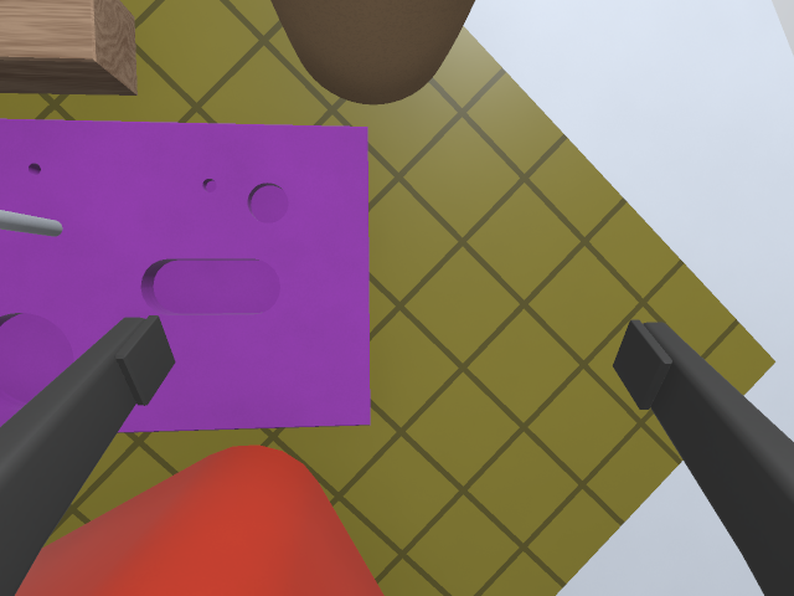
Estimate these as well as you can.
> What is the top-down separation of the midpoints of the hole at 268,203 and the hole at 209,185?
2.5 cm
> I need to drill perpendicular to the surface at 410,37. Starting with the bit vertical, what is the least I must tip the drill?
88 deg
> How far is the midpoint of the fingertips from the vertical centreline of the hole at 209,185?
8.9 cm
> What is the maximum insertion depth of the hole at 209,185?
0.4 cm
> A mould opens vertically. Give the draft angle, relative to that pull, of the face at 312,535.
0 deg
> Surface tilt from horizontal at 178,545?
90 deg
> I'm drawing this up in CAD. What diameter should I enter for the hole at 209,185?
0.6 cm
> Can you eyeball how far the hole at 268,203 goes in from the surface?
0.5 cm
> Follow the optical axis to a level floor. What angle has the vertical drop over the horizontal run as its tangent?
85 deg
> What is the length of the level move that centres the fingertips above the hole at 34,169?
15.1 cm
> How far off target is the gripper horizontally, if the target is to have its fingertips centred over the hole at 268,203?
6.7 cm
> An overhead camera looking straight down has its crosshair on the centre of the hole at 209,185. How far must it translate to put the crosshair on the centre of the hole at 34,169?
6.9 cm
